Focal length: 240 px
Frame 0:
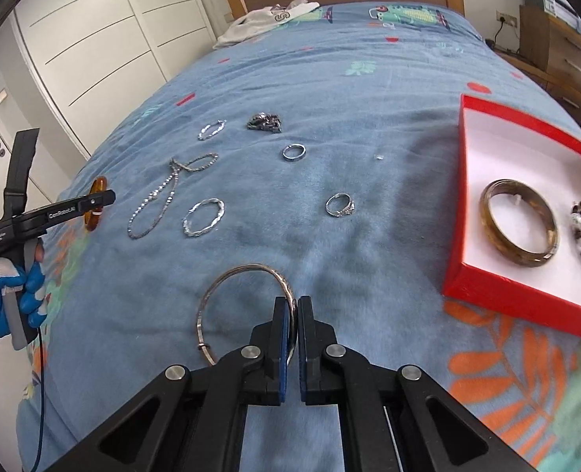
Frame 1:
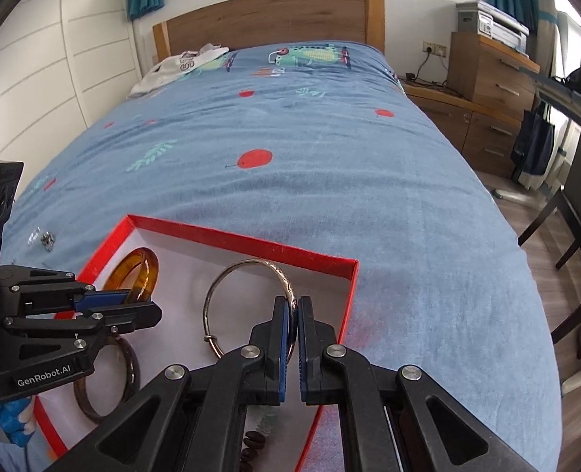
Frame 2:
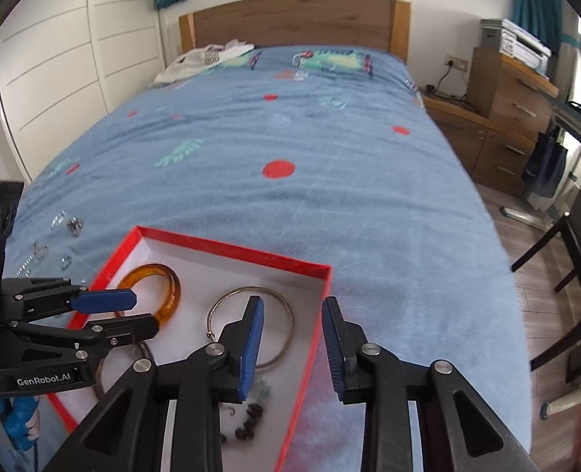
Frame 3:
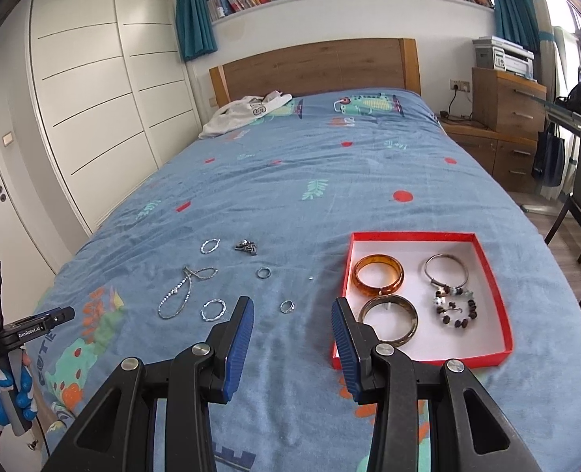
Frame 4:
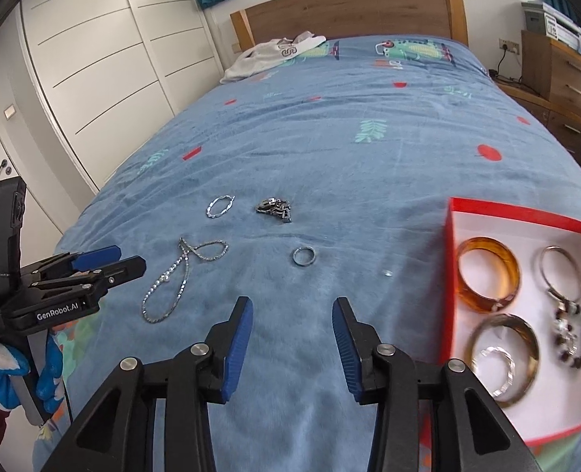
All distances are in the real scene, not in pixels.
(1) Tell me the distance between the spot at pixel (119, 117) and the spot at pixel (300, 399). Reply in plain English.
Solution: Close to 1427 mm.
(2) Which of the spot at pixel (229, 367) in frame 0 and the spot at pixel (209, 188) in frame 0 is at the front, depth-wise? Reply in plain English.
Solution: Closer: the spot at pixel (229, 367) in frame 0
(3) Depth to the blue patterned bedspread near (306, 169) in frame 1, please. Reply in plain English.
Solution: It's 264 mm away.
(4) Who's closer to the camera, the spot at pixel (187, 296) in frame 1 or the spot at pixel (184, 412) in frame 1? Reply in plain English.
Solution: Should be the spot at pixel (184, 412) in frame 1.
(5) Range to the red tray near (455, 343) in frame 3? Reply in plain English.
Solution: The depth is 217 mm.
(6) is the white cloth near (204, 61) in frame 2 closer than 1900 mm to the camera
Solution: Yep
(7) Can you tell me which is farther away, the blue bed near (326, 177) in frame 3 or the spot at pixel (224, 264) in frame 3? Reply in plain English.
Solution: Looks like the blue bed near (326, 177) in frame 3.
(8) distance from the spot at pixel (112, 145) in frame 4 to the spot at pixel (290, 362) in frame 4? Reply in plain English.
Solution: 1341 mm
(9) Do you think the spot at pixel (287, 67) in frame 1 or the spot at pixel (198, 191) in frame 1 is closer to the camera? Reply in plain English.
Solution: It looks like the spot at pixel (198, 191) in frame 1 is nearer.
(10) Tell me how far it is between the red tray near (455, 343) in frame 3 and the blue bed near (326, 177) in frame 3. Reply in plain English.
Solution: Around 482 mm, point to point.
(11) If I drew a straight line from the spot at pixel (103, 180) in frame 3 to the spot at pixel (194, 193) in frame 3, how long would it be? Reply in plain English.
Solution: ~901 mm
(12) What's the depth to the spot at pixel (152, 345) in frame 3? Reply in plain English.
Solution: Estimated at 302 mm.
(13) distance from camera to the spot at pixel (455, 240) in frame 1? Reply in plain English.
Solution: 178 mm from the camera.
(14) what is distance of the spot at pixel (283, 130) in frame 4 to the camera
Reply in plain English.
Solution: It's 420 mm away.
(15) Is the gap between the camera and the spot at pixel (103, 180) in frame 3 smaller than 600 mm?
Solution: Nope
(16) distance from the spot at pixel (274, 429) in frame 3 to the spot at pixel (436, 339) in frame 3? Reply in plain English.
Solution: Around 209 mm.
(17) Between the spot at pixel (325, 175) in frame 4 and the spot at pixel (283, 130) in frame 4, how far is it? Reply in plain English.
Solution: About 181 mm, straight-line.
